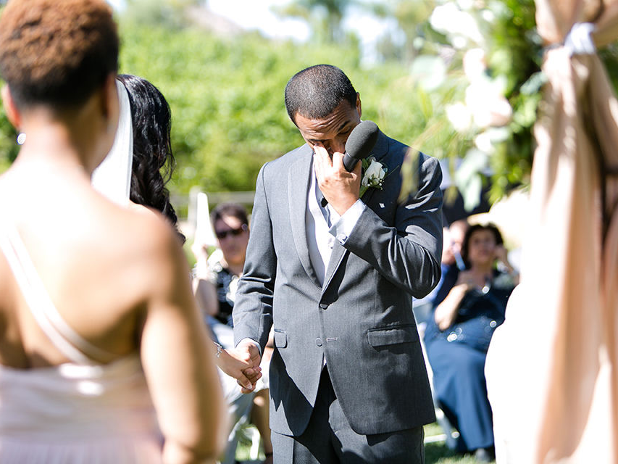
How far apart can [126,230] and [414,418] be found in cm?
167

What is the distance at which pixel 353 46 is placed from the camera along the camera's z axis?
111ft

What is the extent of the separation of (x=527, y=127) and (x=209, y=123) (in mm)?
21500

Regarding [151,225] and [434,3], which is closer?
[151,225]

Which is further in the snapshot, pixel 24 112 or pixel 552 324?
pixel 552 324

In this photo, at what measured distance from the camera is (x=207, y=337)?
1.41 m

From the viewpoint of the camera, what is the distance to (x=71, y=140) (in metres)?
1.37

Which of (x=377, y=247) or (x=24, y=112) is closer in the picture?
(x=24, y=112)

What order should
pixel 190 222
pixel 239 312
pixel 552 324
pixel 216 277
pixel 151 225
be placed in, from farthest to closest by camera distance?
pixel 190 222 > pixel 216 277 > pixel 239 312 > pixel 552 324 > pixel 151 225

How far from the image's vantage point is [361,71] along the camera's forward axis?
29879 mm

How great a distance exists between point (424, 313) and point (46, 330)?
6.09 metres

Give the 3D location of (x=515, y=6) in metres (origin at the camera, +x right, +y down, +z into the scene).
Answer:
(0.52, -0.57, 1.62)

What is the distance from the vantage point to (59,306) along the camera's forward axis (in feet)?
4.27

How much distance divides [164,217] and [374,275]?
2.77 ft

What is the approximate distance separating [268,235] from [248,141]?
2021 cm

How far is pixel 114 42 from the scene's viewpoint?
1419 millimetres

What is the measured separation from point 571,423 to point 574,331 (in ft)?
0.78

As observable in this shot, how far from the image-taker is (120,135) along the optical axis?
2.31 meters

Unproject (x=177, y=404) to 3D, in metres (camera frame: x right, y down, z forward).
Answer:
(-0.27, 0.36, 1.34)

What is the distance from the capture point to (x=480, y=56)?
1.63 m

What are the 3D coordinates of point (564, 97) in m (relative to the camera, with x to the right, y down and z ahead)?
(0.64, -0.34, 1.62)

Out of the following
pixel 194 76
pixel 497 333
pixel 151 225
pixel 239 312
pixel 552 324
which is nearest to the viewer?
pixel 151 225

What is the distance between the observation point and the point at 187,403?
1.34 metres
